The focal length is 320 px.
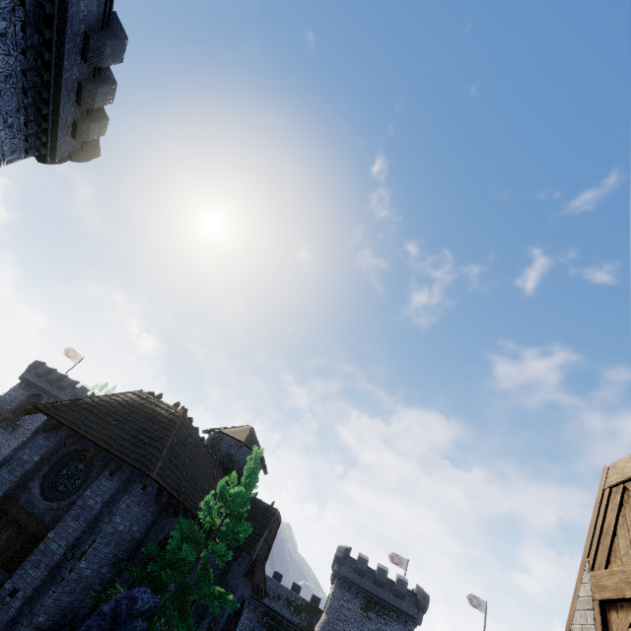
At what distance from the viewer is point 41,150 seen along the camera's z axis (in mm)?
17000

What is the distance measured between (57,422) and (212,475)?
391 inches

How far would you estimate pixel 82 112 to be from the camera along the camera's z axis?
16.7 metres

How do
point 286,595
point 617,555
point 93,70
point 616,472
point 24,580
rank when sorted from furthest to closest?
1. point 286,595
2. point 93,70
3. point 24,580
4. point 616,472
5. point 617,555

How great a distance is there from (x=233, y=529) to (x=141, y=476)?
4.57 metres

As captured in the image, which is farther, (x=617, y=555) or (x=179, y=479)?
(x=179, y=479)

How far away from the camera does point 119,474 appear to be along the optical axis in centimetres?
1259

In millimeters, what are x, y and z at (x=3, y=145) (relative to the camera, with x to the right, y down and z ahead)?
(-15176, -8271, 15344)

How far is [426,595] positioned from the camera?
37.9 metres

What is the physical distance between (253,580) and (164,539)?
798cm

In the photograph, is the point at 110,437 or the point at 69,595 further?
the point at 110,437

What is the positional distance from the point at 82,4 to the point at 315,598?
6029cm

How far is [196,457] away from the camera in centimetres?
1780

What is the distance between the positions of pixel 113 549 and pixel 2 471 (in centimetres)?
551

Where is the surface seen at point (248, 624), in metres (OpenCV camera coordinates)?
(-8.20, 38.09, 38.88)

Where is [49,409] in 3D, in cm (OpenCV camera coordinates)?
(-1205, 427, 1431)

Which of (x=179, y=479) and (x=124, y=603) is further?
(x=179, y=479)

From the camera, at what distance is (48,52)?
504 inches

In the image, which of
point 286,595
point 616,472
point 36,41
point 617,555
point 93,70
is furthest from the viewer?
point 286,595

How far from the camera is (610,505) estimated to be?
549cm

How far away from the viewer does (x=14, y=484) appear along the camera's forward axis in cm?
1246

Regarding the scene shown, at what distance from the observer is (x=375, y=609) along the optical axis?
37531 mm

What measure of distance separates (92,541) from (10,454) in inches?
228
